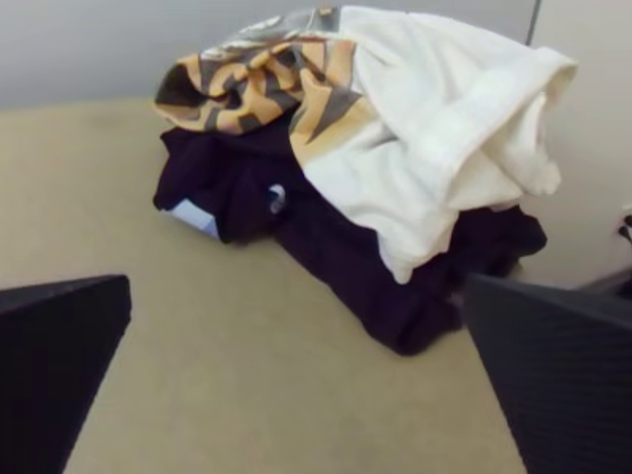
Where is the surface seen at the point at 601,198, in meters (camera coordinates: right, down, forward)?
(0.655, -0.067, 1.130)

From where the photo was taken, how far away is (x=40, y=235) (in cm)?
38.8

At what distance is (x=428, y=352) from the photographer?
0.35 meters

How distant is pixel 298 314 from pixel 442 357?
0.10m

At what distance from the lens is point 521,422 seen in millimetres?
88

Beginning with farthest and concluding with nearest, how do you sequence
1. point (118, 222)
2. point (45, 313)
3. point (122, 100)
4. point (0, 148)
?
point (122, 100)
point (0, 148)
point (118, 222)
point (45, 313)

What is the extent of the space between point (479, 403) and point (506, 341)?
25.8 cm

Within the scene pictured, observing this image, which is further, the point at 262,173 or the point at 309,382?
the point at 262,173

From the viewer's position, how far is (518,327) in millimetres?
89

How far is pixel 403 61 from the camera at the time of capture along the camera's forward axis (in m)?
0.32

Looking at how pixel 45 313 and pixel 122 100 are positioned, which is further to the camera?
pixel 122 100

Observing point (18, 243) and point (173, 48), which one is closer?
point (18, 243)

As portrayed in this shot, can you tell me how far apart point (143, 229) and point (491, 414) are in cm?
28.4

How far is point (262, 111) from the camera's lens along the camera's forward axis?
35.2cm

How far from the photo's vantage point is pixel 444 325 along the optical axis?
35.1 cm

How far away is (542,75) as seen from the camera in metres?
0.30

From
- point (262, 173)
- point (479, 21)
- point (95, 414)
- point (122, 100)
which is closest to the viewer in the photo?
point (95, 414)

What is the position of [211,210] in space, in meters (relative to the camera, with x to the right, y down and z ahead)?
(-0.073, -0.018, 0.378)

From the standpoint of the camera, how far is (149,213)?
42.2 centimetres

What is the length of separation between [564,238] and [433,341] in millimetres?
966

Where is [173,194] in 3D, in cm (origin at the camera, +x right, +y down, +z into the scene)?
(-10.3, -3.0, 38.4)

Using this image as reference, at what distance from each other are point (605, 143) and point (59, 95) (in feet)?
3.25

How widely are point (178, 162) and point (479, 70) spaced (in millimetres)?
218
